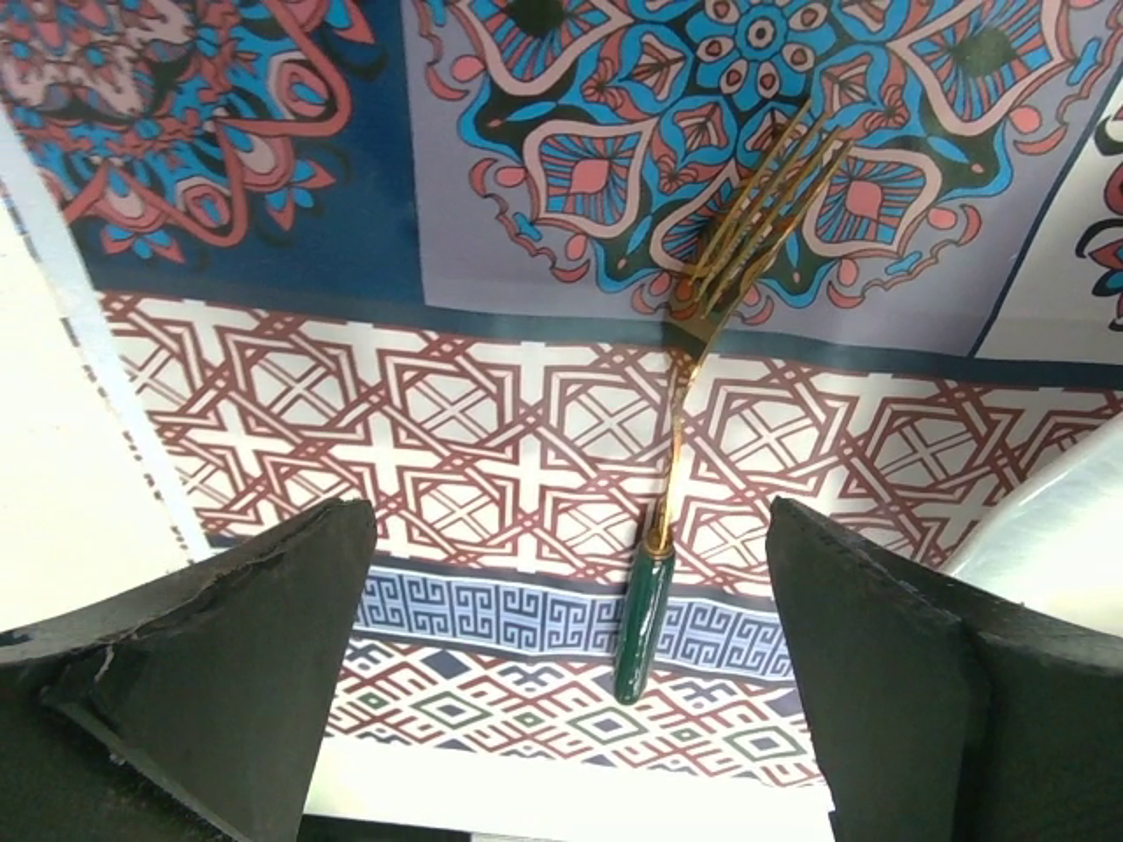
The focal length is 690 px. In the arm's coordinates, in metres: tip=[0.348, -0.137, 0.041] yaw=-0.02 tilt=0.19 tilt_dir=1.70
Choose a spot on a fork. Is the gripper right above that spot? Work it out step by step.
Fork: pixel (774, 200)
Where the gripper would land: (567, 437)
Gap right in the picture ≈ 0.039 m
Gap up in the picture ≈ 0.061 m
Picture right, in the arm's axes = (cos(yaw), sin(yaw)) = (cos(-0.02), sin(-0.02)) = (1.000, -0.020)
Picture up, in the arm's axes = (-sin(yaw), cos(yaw)) = (0.020, 1.000)
Move = gap right × picture right + gap up × picture up = 0.039 × (1.000, -0.020) + 0.061 × (0.020, 1.000) = (0.040, 0.060) m
Target = tip + move = (0.348, -0.137) + (0.040, 0.060) = (0.388, -0.077) m
Distance to move = √(0.040² + 0.060²) = 0.072 m
Lined up (within 0.02 m)? 0.072 ≥ 0.02, so no
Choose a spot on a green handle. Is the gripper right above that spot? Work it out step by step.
Green handle: pixel (650, 588)
Where the gripper would land: (567, 437)
Gap right in the picture ≈ 0.024 m
Gap up in the picture ≈ -0.050 m
Picture right, in the arm's axes = (cos(yaw), sin(yaw)) = (cos(-0.02), sin(-0.02)) = (1.000, -0.020)
Picture up, in the arm's axes = (-sin(yaw), cos(yaw)) = (0.020, 1.000)
Move = gap right × picture right + gap up × picture up = 0.024 × (1.000, -0.020) + (-0.050) × (0.020, 1.000) = (0.023, -0.050) m
Target = tip + move = (0.348, -0.137) + (0.023, -0.050) = (0.371, -0.187) m
Distance to move = √(0.023² + (-0.050)²) = 0.055 m
Lined up (within 0.02 m)? 0.055 ≥ 0.02, so no
